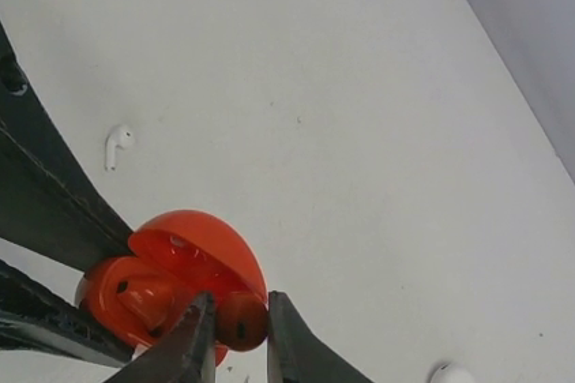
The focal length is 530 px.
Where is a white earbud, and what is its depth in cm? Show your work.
Pixel: (123, 136)
Edges: (105, 159), (129, 128)
Apparent span = sqrt((129 - 105)**2 + (159 - 128)**2) = 39 px
True span ~ 2.8 cm
Depth = focal length * true span / apparent span = 530 * 2.8 / 39 = 38.1 cm
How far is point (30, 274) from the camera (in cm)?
32.6
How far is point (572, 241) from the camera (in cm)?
59.6
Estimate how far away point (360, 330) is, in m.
0.44
